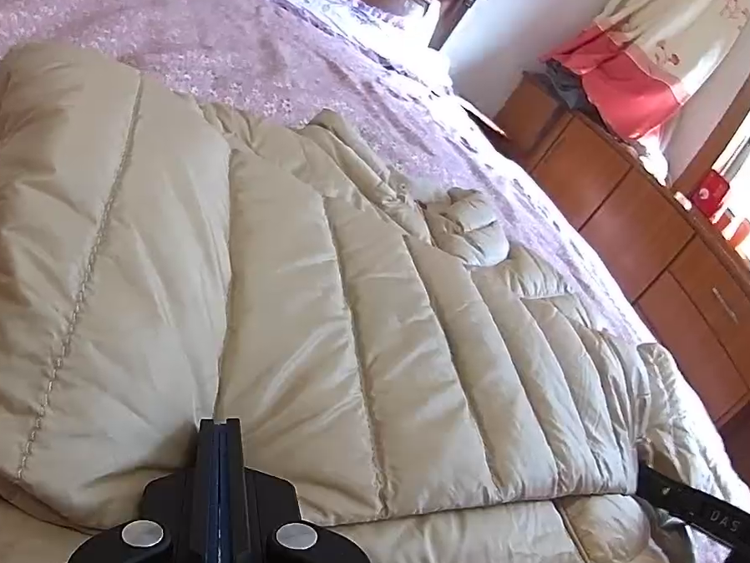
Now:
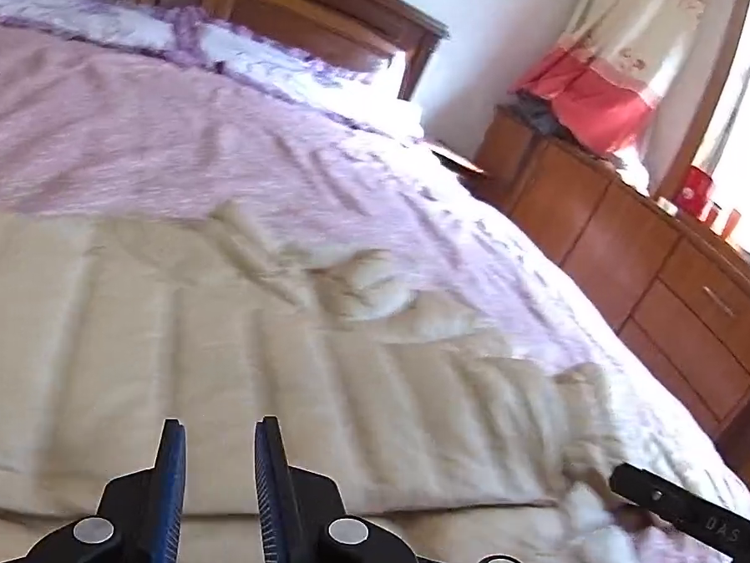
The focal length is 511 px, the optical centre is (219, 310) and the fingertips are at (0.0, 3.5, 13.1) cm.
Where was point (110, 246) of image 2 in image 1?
[231, 135]
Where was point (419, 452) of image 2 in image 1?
[578, 427]
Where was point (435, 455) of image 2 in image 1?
[586, 432]
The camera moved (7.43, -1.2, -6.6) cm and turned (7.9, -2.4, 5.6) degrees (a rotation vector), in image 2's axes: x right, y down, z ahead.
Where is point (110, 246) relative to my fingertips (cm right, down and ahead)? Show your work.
Same point in image 1: (231, 135)
Lens distortion: small
Corrected for the turn = (231, 135) rotated by (-7.9, 2.4, -5.6) degrees = (238, 209)
Disparity in x = 238 − 110 = 128 px
Pixels from centre = 238 − 219 = 19 px
Depth = (focal length × move right − pixels from centre × move ahead) ÷ disparity = (511 × 7.43 − 19 × (-6.6)) ÷ 128 = (3796.73 − (-125.4)) ÷ 128 = 3922.13 ÷ 128 = 30.6 cm
Right of the camera ≈ -6.7 cm
Down from the camera ≈ -3.9 cm
Offset = (right, down, depth) − fingertips = (-6.7, -3.9, 30.6) − (0.0, 3.5, 13.1) = (-6.7, -7.4, 17.5) cm
Between the fingers? no
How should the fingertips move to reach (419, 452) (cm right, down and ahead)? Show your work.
Same point in image 1: (578, 427)
Lens distortion: too large to triangulate
Estimated depth ≈ 24.0 cm
Right of the camera ≈ 10.2 cm
Down from the camera ≈ 7.3 cm
Offset = (right, down, depth) − fingertips = (10.2, 7.3, 24.0) − (0.0, 3.5, 13.1) = (10.2, 3.8, 10.9) cm
Between the fingers? no
